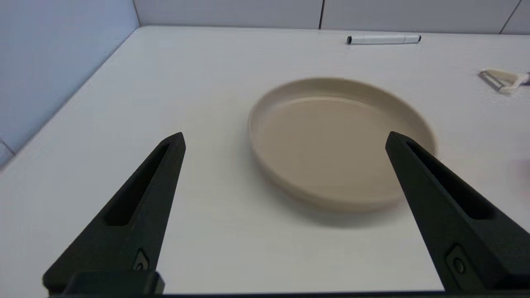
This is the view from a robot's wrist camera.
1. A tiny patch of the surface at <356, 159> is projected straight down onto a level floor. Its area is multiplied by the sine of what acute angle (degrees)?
88 degrees
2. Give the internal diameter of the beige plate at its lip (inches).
8 inches
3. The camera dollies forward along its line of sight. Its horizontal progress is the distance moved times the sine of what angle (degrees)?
46 degrees
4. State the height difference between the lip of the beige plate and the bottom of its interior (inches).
1 inch
